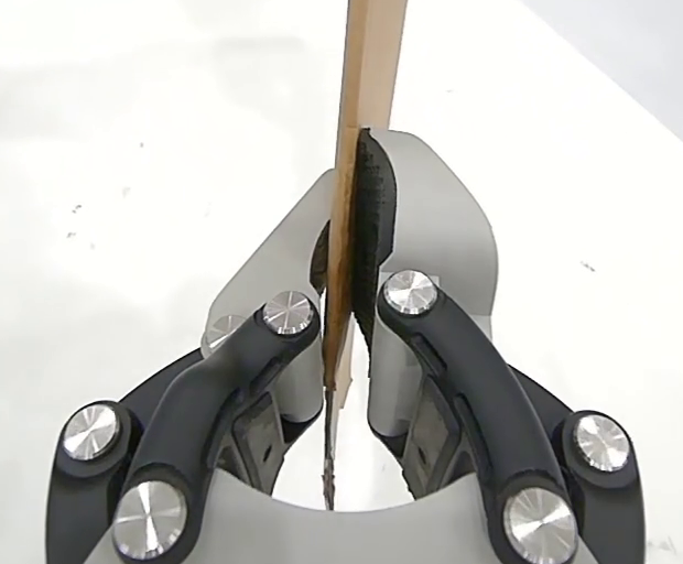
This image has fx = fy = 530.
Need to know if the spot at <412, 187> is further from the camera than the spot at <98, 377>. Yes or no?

No.

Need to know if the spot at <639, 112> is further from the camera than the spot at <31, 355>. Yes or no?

Yes.

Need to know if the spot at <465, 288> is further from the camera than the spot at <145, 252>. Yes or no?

No.

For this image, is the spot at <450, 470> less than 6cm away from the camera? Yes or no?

No.

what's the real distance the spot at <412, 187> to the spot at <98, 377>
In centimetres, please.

approx 28.4cm

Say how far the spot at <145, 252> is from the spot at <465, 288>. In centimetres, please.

I get 30.6cm.

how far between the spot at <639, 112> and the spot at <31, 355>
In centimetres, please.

I get 47.0cm.

